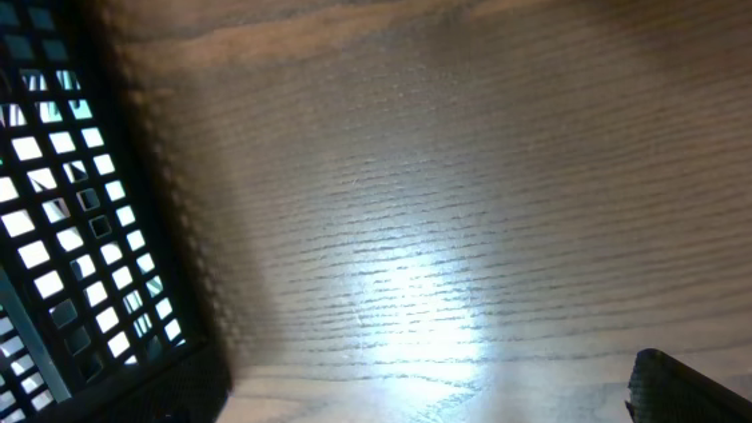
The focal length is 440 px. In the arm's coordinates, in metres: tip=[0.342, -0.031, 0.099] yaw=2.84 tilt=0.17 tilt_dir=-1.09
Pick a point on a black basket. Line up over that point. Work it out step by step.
Black basket: pixel (84, 336)
Spot straight below the gripper: (454, 222)
Error right in the picture ≈ -0.140 m
Error up in the picture ≈ -0.034 m
Picture right, in the arm's axes = (cos(yaw), sin(yaw)) = (cos(2.84), sin(2.84)) = (-0.955, 0.297)
Picture up, in the arm's axes = (-sin(yaw), cos(yaw)) = (-0.297, -0.955)
Move = error right · picture right + error up · picture up = -0.140 · (-0.955, 0.297) + (-0.034) · (-0.297, -0.955) = (0.144, -0.009) m
Goal = tip + move = (0.342, -0.031) + (0.144, -0.009) = (0.486, -0.040) m
Length of the move = √(0.144² + (-0.009)²) = 0.144 m
Lined up to begin with (within 0.02 m)? 0.144 ≥ 0.02, so no
